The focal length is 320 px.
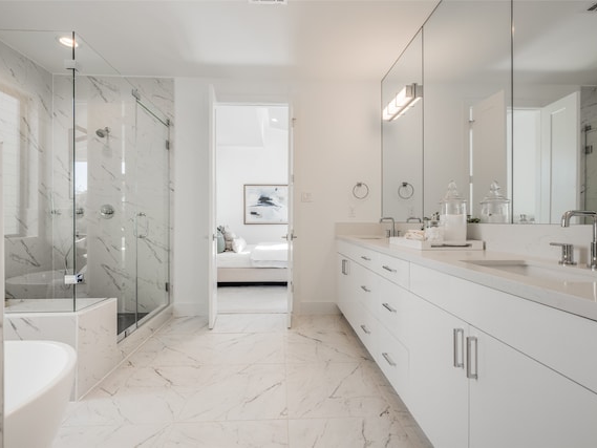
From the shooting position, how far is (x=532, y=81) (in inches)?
58.6

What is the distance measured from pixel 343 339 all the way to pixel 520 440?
1.90 m

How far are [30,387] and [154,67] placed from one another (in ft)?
9.53

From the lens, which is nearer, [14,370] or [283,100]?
[14,370]

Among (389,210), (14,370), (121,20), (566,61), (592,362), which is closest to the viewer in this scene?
(592,362)

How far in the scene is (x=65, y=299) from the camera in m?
1.83

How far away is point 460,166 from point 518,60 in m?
0.67

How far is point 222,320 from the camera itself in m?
3.11

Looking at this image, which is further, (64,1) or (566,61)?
(64,1)

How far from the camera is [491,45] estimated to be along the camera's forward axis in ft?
5.78

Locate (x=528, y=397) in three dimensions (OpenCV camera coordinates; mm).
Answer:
(545, 412, 769)

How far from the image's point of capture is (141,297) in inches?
110

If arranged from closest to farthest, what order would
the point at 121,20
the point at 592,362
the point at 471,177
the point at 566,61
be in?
the point at 592,362 < the point at 566,61 < the point at 471,177 < the point at 121,20

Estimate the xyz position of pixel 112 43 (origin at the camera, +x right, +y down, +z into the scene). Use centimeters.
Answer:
(-158, -153, 262)

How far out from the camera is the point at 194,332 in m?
2.78

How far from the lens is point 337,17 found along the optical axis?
2.31 meters

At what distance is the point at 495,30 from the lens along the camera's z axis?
5.65 feet

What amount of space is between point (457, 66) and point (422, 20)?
1.86 ft

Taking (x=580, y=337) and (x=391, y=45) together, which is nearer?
(x=580, y=337)

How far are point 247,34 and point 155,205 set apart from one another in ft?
5.72

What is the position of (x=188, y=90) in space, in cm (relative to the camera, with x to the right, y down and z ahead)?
(-116, -139, 326)

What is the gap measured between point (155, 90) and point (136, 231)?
59.2 inches

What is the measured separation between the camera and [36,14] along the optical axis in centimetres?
222
